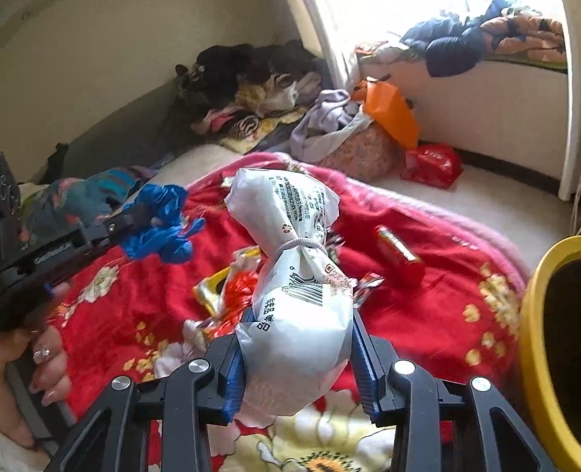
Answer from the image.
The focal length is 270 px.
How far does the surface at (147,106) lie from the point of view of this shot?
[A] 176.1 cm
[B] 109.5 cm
[A] 176.1 cm
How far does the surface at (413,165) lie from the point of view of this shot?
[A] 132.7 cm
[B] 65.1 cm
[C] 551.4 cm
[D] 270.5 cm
[A] 132.7 cm
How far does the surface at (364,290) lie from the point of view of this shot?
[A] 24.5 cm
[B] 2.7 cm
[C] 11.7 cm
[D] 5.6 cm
[A] 24.5 cm
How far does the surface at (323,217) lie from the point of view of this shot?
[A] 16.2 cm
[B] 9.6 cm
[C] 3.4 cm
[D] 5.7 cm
[A] 16.2 cm
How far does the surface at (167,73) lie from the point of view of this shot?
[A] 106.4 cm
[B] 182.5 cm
[B] 182.5 cm
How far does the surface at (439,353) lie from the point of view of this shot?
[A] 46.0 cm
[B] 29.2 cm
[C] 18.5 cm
[C] 18.5 cm
